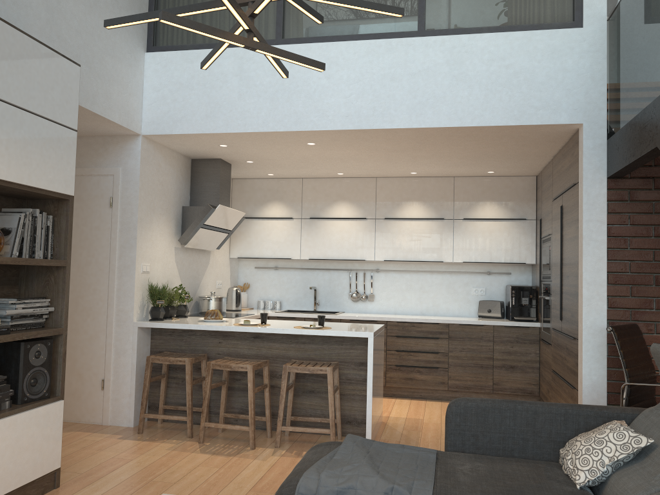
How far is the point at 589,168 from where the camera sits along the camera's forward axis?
4062 mm

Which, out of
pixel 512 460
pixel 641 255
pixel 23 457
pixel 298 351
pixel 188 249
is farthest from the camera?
pixel 188 249

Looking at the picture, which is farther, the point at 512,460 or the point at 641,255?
the point at 641,255

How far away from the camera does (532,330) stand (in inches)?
228

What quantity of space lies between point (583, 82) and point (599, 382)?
2.12m

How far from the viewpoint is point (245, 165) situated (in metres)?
6.00

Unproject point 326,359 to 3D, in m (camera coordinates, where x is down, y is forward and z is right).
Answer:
(0.90, 4.58, -0.03)

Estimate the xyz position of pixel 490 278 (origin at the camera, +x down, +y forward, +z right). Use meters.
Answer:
(0.35, 6.47, 1.81)

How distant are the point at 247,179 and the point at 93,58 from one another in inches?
111

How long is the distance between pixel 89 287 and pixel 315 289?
8.77 feet

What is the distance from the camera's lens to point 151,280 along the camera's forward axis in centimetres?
496

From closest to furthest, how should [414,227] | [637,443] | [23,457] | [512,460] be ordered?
[637,443], [512,460], [23,457], [414,227]

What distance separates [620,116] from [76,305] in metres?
4.42

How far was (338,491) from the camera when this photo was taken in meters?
2.31

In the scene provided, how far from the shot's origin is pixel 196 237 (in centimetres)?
549

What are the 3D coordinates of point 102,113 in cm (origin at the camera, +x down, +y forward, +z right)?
(-99, 422, -168)

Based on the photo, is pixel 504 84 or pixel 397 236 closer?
pixel 504 84

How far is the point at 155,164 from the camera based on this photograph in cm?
499

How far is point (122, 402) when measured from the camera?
4664 mm

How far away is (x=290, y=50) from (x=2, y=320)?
9.37ft

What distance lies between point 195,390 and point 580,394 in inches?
118

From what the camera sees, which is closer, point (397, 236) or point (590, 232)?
point (590, 232)

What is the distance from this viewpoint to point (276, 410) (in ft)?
15.2
